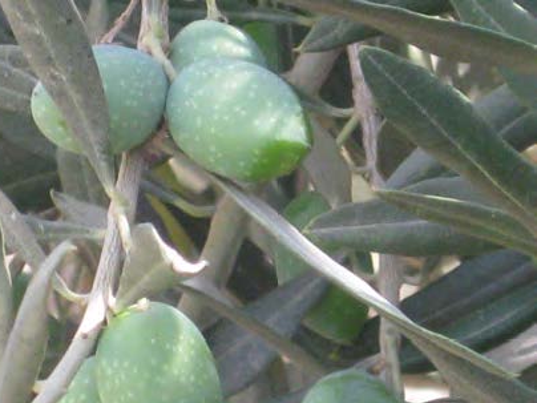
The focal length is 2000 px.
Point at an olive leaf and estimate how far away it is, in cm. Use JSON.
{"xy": [253, 347], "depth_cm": 37.8}
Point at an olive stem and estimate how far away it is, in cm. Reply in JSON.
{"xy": [386, 262], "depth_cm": 35.3}
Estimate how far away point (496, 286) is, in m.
0.38
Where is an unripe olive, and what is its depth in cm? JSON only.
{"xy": [237, 120], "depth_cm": 29.8}
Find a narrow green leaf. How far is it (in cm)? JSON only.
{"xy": [343, 274], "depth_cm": 29.9}
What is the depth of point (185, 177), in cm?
46.9
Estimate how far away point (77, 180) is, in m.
0.39
